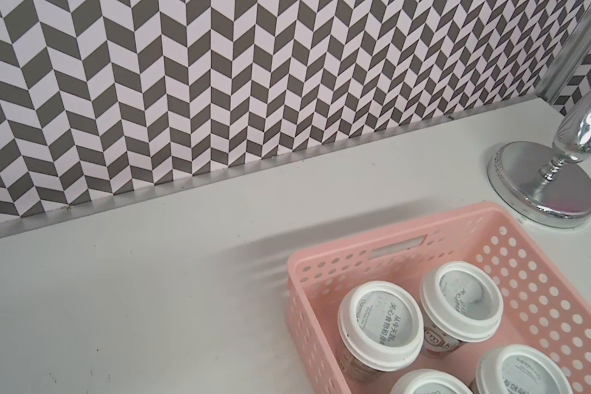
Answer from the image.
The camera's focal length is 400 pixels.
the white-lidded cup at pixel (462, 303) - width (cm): 7.2
